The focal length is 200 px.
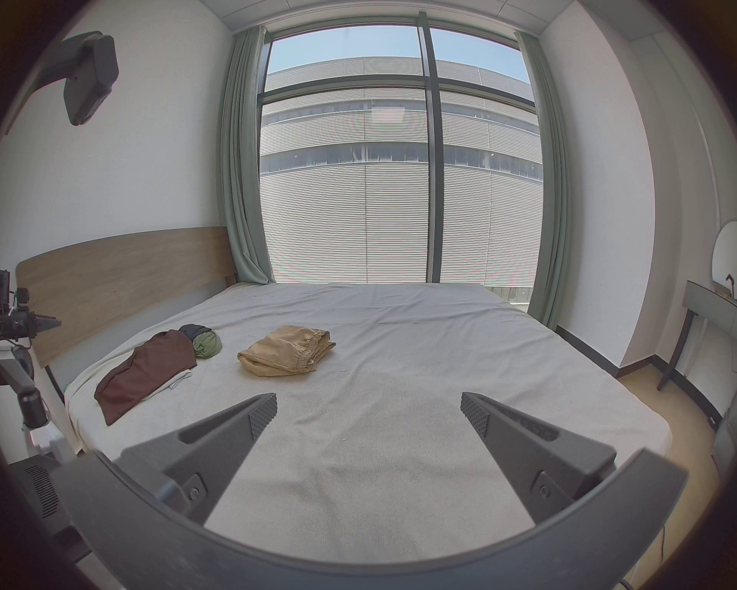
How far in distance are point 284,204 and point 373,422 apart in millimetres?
1572

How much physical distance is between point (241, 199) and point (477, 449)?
5.940 feet

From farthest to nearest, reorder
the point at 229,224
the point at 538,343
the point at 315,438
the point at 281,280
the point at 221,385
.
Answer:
the point at 281,280 > the point at 229,224 > the point at 538,343 > the point at 221,385 > the point at 315,438

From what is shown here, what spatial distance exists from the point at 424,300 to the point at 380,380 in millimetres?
676

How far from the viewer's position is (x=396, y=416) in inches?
14.83

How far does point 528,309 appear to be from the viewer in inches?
54.44

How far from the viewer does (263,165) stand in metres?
1.320

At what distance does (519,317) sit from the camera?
824 millimetres

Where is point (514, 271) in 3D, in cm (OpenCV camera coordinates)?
(121.4, -20.3, 141.3)

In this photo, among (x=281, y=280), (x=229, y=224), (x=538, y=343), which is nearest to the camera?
(x=538, y=343)

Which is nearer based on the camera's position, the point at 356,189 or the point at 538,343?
the point at 538,343

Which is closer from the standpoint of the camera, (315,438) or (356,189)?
(315,438)

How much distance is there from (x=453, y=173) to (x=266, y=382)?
64.73 inches

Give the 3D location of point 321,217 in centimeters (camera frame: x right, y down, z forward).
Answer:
(-34.8, -59.8, 144.5)

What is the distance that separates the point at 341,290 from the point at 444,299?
2.088 ft

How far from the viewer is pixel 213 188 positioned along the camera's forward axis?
3.937 ft

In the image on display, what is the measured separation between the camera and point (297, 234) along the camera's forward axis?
4.819 ft

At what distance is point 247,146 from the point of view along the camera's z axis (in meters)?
1.134

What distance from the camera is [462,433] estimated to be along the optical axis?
320mm

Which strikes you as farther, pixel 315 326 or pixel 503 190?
pixel 503 190

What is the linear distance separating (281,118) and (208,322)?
64.63 inches

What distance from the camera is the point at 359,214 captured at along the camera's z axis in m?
1.448

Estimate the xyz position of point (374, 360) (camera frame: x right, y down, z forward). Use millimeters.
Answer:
(21, 191, 571)
